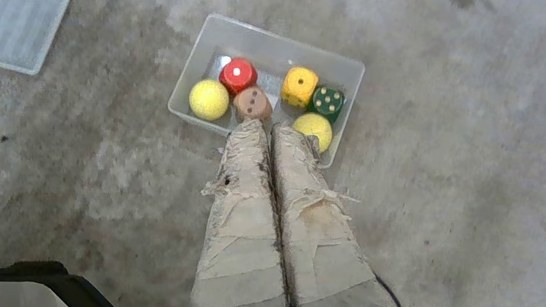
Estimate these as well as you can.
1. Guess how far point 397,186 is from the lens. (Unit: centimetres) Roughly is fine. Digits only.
64
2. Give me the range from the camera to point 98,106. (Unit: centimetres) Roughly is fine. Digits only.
64
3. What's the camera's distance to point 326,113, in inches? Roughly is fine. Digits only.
24
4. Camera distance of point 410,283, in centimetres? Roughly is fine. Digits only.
61
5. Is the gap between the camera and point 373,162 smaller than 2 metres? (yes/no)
Yes
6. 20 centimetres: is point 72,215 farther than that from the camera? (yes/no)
Yes
